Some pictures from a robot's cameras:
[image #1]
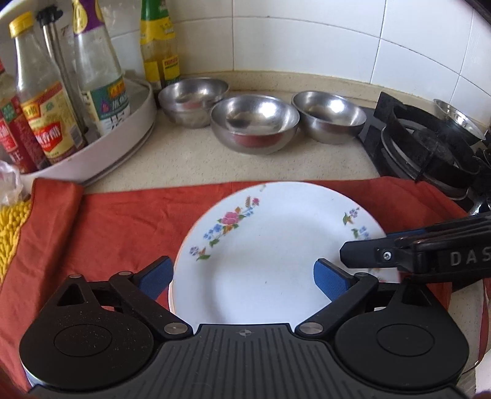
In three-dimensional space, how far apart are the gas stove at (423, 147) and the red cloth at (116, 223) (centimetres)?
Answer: 39.8 cm
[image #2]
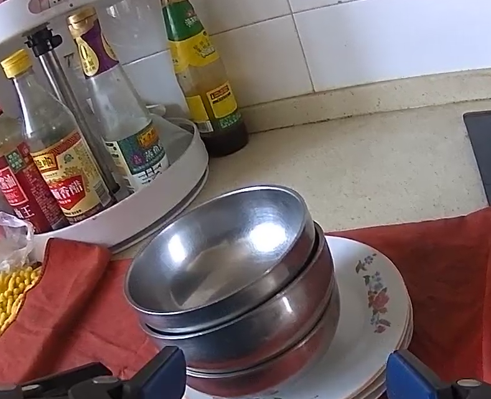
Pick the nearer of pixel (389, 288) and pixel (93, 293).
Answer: pixel (389, 288)
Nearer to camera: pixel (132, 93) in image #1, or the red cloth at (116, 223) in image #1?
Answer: the red cloth at (116, 223) in image #1
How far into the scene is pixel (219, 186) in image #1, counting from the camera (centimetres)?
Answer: 26.1 cm
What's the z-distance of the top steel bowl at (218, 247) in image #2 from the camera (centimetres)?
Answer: 28.6 cm
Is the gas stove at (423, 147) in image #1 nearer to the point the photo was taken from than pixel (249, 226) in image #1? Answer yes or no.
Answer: no
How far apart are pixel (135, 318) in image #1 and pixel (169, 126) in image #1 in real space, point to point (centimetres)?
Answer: 35.3 cm
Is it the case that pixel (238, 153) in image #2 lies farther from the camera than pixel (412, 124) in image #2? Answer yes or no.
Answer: yes
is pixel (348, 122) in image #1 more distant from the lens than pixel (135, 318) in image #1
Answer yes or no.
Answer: yes
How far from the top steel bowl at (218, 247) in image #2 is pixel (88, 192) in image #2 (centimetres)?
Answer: 28.0 cm
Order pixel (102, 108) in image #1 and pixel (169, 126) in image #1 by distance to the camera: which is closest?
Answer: pixel (102, 108) in image #1
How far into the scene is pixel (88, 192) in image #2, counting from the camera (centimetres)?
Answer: 51.1 cm
